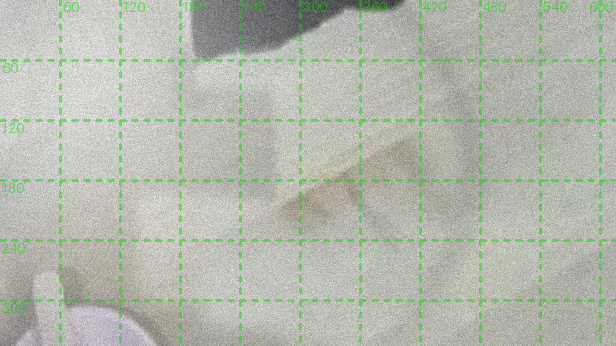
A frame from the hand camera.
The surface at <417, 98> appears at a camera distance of 40.9 cm.
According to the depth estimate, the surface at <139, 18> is 39.5 cm from the camera.
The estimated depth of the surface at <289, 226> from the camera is 39.2 cm.
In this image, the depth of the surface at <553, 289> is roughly 40.6 cm.
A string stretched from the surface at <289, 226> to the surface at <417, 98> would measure 9.3 cm.
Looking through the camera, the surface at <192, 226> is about 38.6 cm away.
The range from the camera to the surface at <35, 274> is 37.2 cm.
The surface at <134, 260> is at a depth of 38.0 cm.
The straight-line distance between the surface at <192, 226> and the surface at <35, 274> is 8.1 cm.
